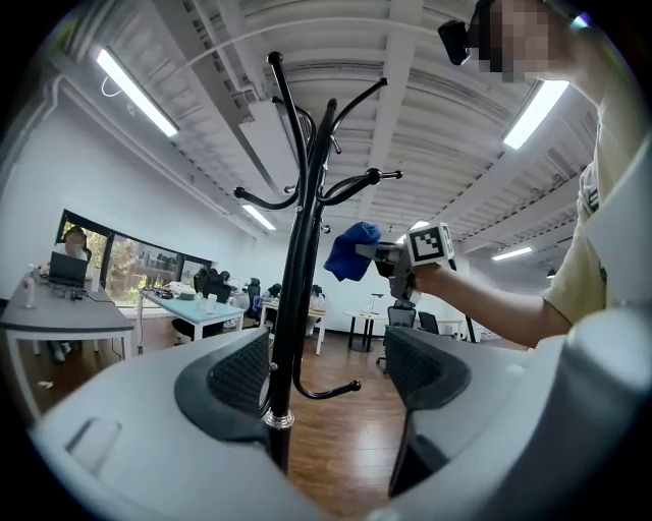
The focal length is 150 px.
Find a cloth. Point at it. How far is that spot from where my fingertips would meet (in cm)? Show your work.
Where the fingertips would meet: pixel (338, 326), depth ~ 11.0 cm
Cloth: pixel (344, 263), depth ~ 34.9 cm
Forward = object depth - fingertip depth = 34.9 - 11.0 = 23.9 cm
Right of the fingertips ~ 3.0 cm
Down from the fingertips ~ -3.8 cm
Total distance = sqrt(forward**2 + right**2 + down**2) = sqrt(23.9**2 + 3.0**2 + (-3.8)**2) = 24.4 cm
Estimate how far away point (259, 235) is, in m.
4.272
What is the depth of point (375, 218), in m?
3.483
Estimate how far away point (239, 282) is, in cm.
356.6
